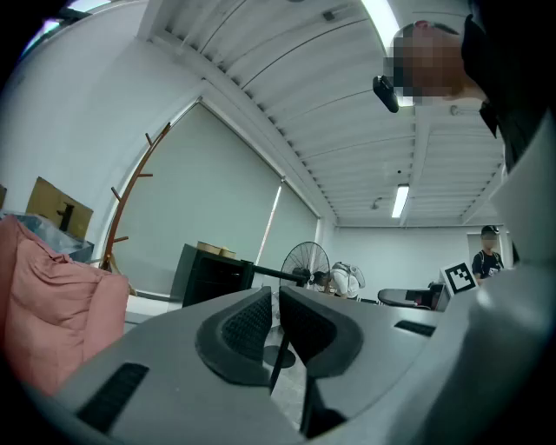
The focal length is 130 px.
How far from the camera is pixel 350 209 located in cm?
308.3

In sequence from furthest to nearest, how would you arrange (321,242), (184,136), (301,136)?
(321,242) > (301,136) > (184,136)

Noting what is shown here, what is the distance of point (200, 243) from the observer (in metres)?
0.730

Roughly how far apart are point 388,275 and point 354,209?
6.101 feet

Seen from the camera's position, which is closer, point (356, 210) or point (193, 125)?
point (193, 125)

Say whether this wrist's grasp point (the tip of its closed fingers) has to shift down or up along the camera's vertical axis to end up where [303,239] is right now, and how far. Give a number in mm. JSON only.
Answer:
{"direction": "down", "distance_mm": 306}

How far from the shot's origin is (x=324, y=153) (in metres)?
1.883

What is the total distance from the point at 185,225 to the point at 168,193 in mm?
343

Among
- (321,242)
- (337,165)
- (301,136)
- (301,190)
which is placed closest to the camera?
(301,136)

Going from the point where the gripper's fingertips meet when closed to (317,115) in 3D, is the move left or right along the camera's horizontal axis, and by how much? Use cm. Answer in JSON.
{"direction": "right", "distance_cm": 53.7}

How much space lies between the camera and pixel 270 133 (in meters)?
1.634

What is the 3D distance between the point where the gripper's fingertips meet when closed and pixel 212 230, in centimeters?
140.6

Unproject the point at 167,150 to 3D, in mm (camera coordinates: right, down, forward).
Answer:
(-1023, -686, 947)

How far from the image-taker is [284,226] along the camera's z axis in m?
2.252

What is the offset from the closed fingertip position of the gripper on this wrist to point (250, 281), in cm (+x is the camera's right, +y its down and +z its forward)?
(-16.3, 32.7, 68.9)

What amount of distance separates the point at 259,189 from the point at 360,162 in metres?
1.697

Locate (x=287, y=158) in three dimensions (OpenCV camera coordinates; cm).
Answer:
(21.3, -102.2, 195.9)

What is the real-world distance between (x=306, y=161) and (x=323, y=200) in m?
1.143

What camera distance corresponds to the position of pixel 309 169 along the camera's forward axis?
2.318 metres

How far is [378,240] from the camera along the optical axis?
9.396ft

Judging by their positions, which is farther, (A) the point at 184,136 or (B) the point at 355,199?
(B) the point at 355,199

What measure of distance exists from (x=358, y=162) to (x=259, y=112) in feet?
5.531

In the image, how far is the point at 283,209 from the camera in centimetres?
224.0

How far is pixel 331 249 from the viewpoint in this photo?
351.4 centimetres

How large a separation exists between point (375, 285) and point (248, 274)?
3.312 meters

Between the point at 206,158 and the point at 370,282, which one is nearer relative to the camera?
the point at 206,158

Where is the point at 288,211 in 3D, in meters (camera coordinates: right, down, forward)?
(0.256, -0.198, 2.346)
